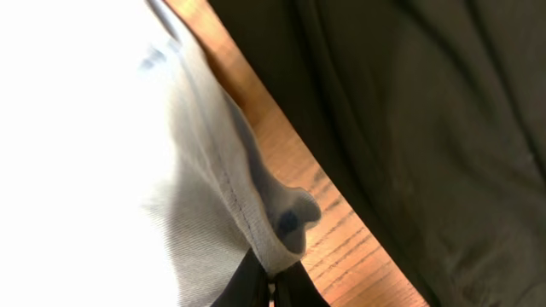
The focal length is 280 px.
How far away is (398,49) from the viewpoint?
122 millimetres

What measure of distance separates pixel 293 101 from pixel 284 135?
0.058ft

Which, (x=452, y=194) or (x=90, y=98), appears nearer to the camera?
(x=90, y=98)

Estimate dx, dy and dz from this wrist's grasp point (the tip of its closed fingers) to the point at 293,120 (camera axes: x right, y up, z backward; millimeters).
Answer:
(11, 50, -38)

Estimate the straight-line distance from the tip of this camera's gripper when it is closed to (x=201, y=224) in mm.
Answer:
56

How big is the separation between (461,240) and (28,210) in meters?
0.236

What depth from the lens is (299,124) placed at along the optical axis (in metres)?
0.133

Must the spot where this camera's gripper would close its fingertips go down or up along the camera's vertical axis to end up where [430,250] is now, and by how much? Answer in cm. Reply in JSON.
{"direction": "down", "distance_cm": 2.2}

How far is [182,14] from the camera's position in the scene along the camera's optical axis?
4.59 inches

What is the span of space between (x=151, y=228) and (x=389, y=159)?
0.416 ft

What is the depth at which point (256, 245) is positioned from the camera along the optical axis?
0.083m

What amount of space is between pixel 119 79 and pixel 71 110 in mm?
28

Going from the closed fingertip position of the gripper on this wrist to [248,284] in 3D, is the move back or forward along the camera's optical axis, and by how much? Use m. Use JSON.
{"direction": "back", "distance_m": 0.033}

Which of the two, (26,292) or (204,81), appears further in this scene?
(26,292)

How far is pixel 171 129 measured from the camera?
0.128 metres

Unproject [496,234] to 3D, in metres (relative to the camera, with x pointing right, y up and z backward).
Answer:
(0.130, -0.047, -0.158)

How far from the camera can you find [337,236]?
0.158 metres

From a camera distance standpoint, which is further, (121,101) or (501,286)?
(501,286)

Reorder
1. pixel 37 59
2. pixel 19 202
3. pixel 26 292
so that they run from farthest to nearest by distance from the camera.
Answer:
pixel 26 292 → pixel 19 202 → pixel 37 59

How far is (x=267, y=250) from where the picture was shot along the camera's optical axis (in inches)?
3.15

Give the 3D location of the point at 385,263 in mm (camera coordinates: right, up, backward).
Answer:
(69, -68, -166)

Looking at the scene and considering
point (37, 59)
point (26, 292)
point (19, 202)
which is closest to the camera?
point (37, 59)

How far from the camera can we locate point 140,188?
0.453ft

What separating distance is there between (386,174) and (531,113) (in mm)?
74

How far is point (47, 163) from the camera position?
13.3cm

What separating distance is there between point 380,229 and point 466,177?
52 millimetres

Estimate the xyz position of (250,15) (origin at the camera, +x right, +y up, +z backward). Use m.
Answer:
(-0.008, 0.056, -0.113)
